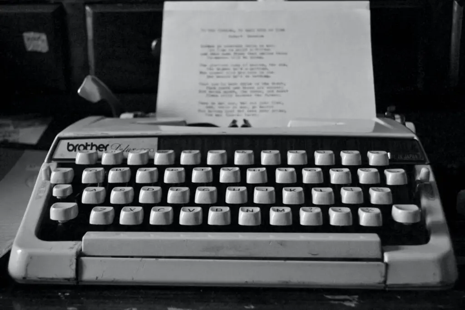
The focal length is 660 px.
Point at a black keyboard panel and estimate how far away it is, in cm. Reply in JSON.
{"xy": [383, 232], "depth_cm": 46.4}
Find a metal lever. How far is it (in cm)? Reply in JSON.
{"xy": [99, 94], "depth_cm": 54.8}
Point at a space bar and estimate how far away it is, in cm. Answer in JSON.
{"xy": [233, 246], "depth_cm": 42.0}
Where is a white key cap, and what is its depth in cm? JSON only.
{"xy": [406, 213], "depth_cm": 42.8}
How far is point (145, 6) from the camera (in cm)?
60.8
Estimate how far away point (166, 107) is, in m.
0.554
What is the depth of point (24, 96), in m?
0.627
